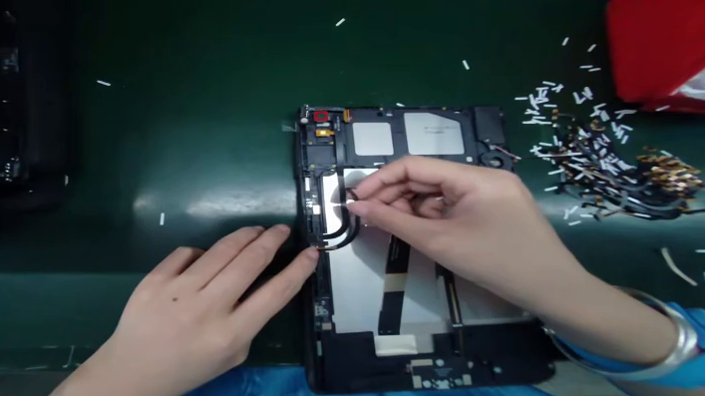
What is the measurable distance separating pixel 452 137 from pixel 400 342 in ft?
0.604

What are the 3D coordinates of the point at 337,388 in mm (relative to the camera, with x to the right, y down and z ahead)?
(-11, 149, 191)

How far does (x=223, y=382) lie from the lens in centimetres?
24.5

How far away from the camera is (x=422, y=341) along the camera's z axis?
0.216 metres

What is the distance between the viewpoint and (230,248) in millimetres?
156

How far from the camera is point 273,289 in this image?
15.7cm

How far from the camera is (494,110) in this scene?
256 millimetres

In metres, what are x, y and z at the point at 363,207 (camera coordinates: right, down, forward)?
(0.004, 0.008, 0.188)

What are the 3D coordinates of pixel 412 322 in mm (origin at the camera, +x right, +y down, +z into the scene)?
(35, 105, 218)

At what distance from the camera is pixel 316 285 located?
0.648 ft

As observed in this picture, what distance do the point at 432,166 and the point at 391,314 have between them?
0.417ft

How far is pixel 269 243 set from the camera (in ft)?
0.561

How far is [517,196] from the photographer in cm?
16.3

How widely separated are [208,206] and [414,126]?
16.3cm

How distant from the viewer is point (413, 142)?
236mm

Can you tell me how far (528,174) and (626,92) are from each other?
0.112 m

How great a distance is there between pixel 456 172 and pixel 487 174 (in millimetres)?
13

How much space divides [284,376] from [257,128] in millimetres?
256
